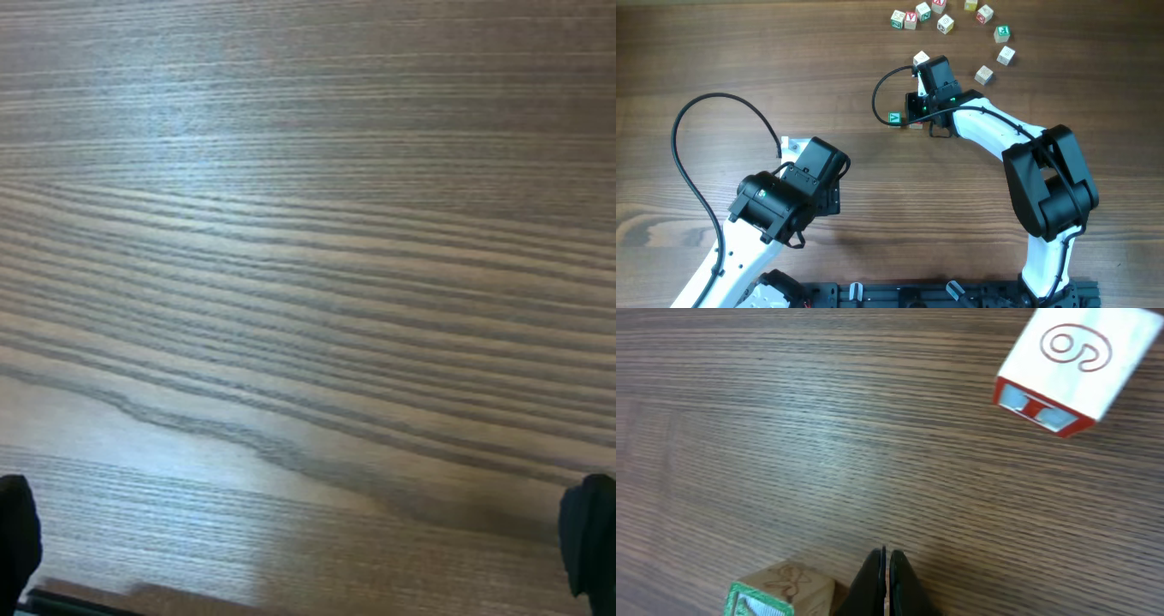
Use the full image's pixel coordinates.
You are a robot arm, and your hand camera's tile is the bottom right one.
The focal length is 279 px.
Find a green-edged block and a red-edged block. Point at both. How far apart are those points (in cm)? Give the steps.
Green-edged block: pixel (779, 595), depth ≈ 10.0 cm
Red-edged block: pixel (1070, 363), depth ≈ 7.5 cm
Gap in the image plane ≈ 11.7 cm
Depth gap = 10.0 - 7.5 = 2.5 cm
Total distance = √(gap in the image plane² + depth gap²) = √(11.7² + 2.5²) = 12.0 cm
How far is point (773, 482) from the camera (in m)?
0.14
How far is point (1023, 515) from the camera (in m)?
0.10
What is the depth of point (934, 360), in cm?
11.8
